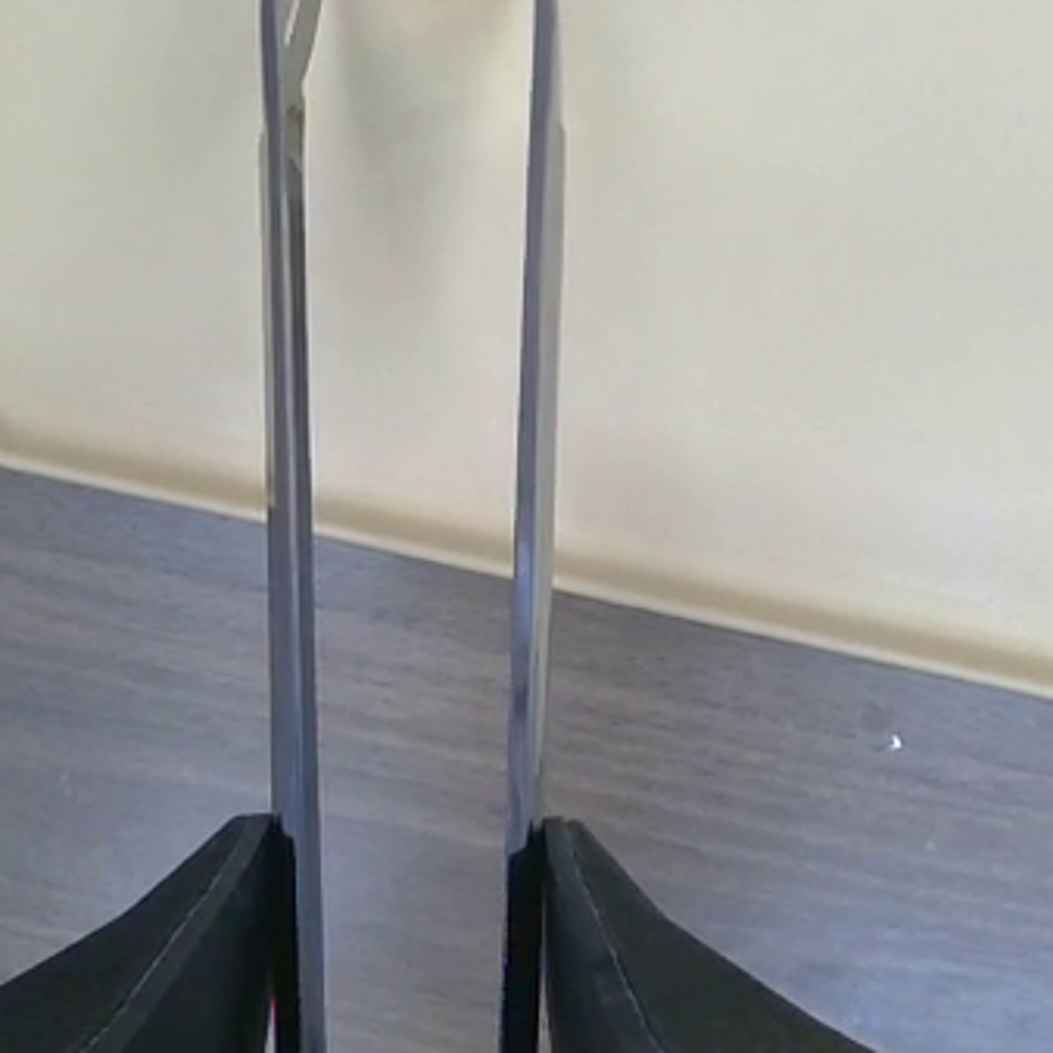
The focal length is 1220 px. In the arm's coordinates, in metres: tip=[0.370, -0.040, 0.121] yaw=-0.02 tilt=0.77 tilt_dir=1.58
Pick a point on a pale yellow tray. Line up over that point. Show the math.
Pale yellow tray: at (858, 278)
Where the gripper would land: (448, 735)
Gap right in the picture ≈ 0.080 m
Gap up in the picture ≈ 0.090 m
Picture right, in the arm's axes = (cos(yaw), sin(yaw)) = (cos(-0.02), sin(-0.02)) = (1.000, -0.020)
Picture up, in the arm's axes = (-sin(yaw), cos(yaw)) = (0.020, 1.000)
Move = gap right × picture right + gap up × picture up = 0.080 × (1.000, -0.020) + 0.090 × (0.020, 1.000) = (0.082, 0.088) m
New position = tip + move = (0.370, -0.040) + (0.082, 0.088) = (0.452, 0.048) m
Length of the move = √(0.082² + 0.088²) = 0.120 m
Lined up already (within 0.02 m)? 0.120 ≥ 0.02, so no
